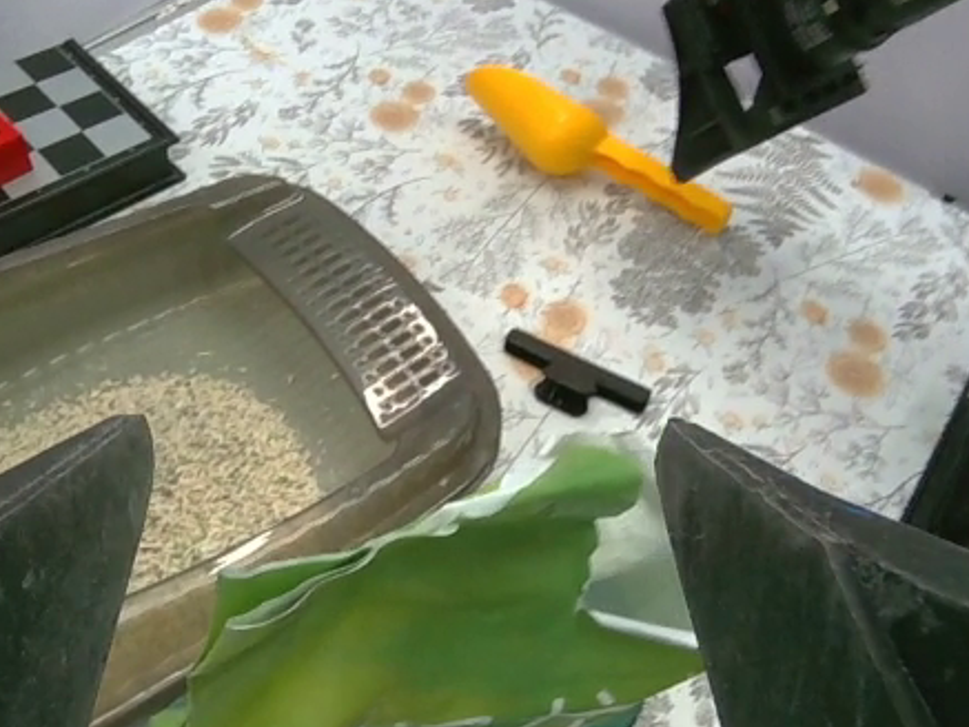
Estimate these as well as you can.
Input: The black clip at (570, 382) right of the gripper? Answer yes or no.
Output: yes
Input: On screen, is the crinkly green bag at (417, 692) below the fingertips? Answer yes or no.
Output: yes
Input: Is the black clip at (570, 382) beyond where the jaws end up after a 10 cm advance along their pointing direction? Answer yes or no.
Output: yes
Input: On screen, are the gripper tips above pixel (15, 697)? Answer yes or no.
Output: yes
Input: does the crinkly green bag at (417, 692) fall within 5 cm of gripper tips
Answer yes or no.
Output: no
